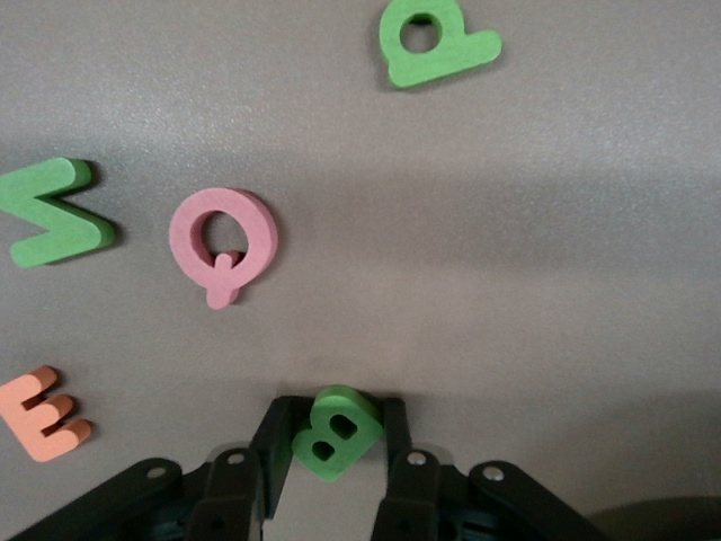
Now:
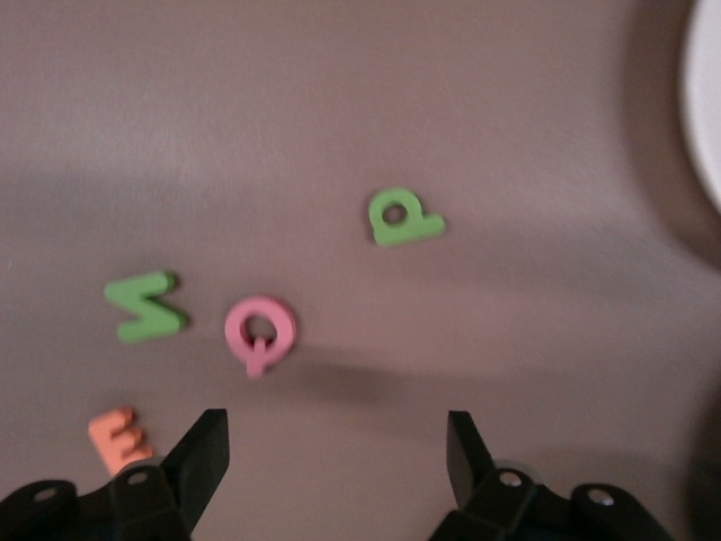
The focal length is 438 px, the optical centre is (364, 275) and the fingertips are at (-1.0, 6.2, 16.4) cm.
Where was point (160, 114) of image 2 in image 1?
out of view
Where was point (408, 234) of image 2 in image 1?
[442, 67]
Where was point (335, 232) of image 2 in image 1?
[328, 76]
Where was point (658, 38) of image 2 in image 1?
out of view
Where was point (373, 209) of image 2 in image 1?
[387, 28]
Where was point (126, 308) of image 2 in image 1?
[20, 217]
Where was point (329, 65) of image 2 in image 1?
out of view
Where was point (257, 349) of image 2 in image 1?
[221, 266]
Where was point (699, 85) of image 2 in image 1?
out of view
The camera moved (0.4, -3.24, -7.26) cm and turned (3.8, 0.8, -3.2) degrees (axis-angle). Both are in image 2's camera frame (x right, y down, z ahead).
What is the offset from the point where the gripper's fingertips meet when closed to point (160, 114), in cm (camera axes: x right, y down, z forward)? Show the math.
Match in image 1: out of view, so can't triangulate
Depth by eye ≈ 20.1 cm
Right of the camera = (x − centre x) × depth ÷ focal length = (160 − 364) × 20.1 ÷ 438 = -9.4 cm
Down from the camera = (y − centre y) × depth ÷ focal length = (114 − 275) × 20.1 ÷ 438 = -7.4 cm
Offset = (right, down, depth) − fingertips = (-9.4, -7.4, 20.1) − (-1.0, 6.2, 16.4) = (-8.4, -13.6, 3.7) cm
If I closed now, would that point be between the fingertips? no
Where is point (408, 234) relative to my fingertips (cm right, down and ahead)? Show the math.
Match in image 1: (442, 67)
Lens distortion: small
Without the rotation = (442, 67) rotated by (-3.8, -0.8, 3.2) degrees = (444, 106)
Disparity in y = 106 − 234 = -128 px
Pixels from centre = 106 − 275 = -169 px
Depth = (focal length × move down − pixels from centre × move ahead) ÷ disparity = (438 × (-3.24) − (-169) × (-7.26)) ÷ (-128) = (-1419.12 − 1226.94) ÷ (-128) = -2646.06 ÷ (-128) = 20.7 cm
Right of the camera = (x − centre x) × depth ÷ focal length = (408 − 364) × 20.7 ÷ 438 = 2.1 cm
Down from the camera = (y − centre y) × depth ÷ focal length = (234 − 275) × 20.7 ÷ 438 = -1.9 cm
Offset = (right, down, depth) − fingertips = (2.1, -1.9, 20.7) − (-1.0, 6.2, 16.4) = (3.1, -8.1, 4.3) cm
If I closed now, would that point be between the fingertips? no
